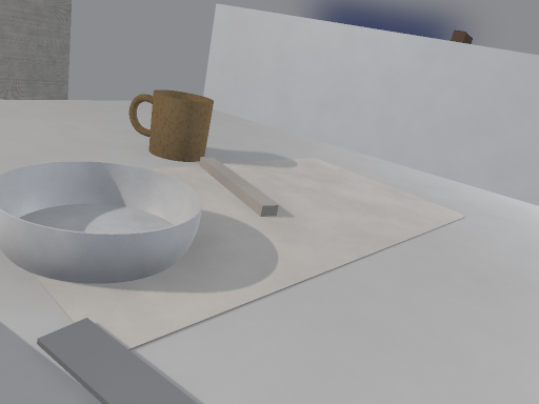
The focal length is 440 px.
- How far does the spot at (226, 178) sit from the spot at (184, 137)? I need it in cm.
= 10.0
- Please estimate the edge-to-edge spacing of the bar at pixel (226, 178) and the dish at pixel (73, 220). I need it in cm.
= 8.8
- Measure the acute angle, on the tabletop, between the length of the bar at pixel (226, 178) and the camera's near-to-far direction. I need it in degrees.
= 34
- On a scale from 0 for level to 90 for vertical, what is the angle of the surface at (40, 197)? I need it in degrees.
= 71
